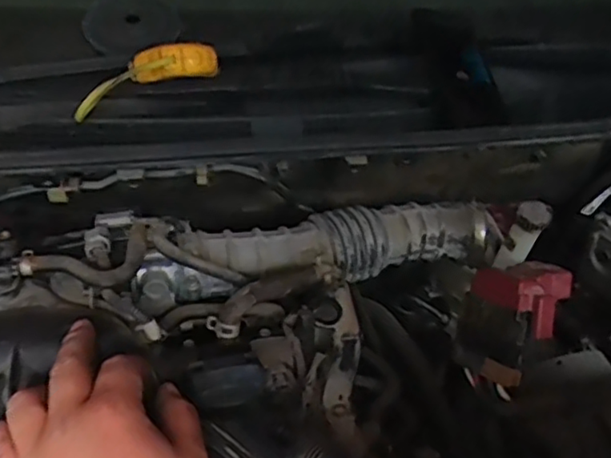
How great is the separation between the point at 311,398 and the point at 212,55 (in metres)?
0.332

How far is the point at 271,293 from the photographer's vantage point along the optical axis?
1.835 feet

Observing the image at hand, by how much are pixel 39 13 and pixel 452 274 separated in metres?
0.542

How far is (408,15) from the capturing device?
72.4 cm

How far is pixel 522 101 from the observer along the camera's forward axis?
69.9 cm

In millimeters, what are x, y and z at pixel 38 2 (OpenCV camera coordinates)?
(-290, -246, 711)

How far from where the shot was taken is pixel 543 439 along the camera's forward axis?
53.5 cm

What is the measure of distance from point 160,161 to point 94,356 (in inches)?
7.47

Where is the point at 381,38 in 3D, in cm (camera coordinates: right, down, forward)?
(9.1, -22.7, 75.4)

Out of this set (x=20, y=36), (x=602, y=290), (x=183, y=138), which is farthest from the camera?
(x=602, y=290)

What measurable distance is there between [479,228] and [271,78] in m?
0.284

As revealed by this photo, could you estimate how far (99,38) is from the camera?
0.676 metres

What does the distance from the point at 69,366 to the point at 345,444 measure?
22.9cm

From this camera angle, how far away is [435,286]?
760 mm

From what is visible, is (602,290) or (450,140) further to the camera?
(602,290)

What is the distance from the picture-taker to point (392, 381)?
0.650 m

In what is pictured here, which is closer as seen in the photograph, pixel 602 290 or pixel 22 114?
pixel 22 114

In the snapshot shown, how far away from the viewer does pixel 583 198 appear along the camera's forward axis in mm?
863

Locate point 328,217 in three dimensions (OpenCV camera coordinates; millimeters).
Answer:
(24, -12, 666)

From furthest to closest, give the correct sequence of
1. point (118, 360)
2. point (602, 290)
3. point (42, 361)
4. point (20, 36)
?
point (602, 290) > point (20, 36) > point (42, 361) > point (118, 360)

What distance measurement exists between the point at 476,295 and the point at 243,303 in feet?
0.686

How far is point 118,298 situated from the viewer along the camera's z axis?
1.685 feet
